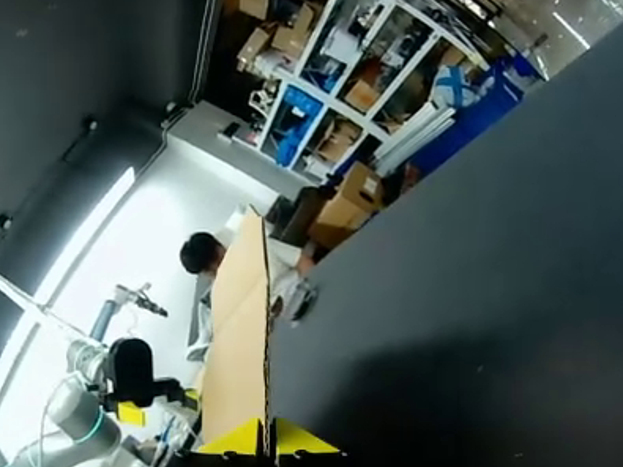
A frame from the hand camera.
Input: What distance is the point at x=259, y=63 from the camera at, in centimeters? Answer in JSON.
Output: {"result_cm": 263.5}
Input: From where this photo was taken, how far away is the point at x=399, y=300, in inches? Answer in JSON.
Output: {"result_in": 13.4}
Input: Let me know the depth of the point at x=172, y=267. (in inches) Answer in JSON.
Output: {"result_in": 124.8}
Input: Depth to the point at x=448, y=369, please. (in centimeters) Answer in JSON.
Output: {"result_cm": 20.8}
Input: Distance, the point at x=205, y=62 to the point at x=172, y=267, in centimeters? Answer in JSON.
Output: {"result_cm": 237.3}
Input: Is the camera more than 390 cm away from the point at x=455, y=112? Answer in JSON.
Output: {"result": false}
